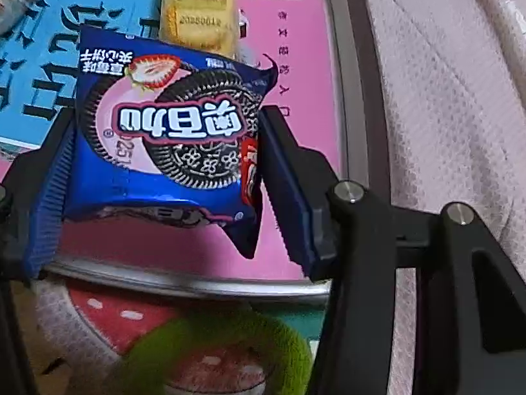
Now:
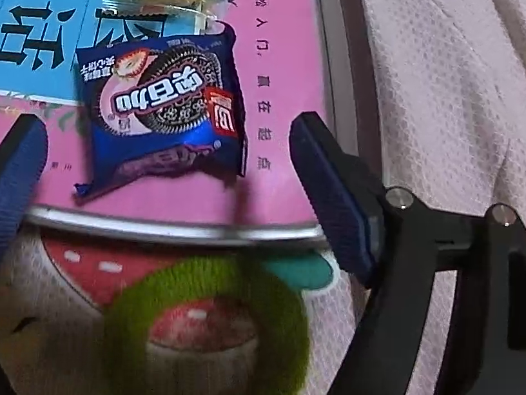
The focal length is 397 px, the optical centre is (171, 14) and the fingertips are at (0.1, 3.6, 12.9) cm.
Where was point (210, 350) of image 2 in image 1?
[222, 392]
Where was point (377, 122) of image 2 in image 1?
[388, 186]
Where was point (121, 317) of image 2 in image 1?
[141, 360]
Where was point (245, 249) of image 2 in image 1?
[259, 303]
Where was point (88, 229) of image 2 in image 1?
[110, 280]
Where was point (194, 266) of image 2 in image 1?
[211, 317]
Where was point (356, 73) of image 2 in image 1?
[371, 140]
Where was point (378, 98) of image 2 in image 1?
[390, 164]
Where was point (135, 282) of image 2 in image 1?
[155, 329]
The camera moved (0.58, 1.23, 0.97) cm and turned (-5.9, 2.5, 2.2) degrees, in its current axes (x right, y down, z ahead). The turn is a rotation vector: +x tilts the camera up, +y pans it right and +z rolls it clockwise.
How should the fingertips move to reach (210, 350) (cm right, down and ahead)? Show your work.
In image 1: (222, 392)
Lens distortion: too large to triangulate
Estimated depth ~ 10.8 cm
Right of the camera ~ 1.5 cm
Down from the camera ~ 12.6 cm
From the fingertips = (right, down, depth) - fingertips = (1.5, 12.6, 10.8) - (0.1, 3.6, 12.9) = (1.4, 9.0, -2.1) cm
Between the fingers? no
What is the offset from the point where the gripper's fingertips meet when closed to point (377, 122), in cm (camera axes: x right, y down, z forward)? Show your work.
In image 1: (388, 186)
Lens distortion: too large to triangulate
Estimated depth ~ 13.4 cm
Right of the camera ~ 7.9 cm
Down from the camera ~ 4.2 cm
From the fingertips = (right, down, depth) - fingertips = (7.9, 4.2, 13.4) - (0.1, 3.6, 12.9) = (7.8, 0.6, 0.5) cm
Between the fingers? no
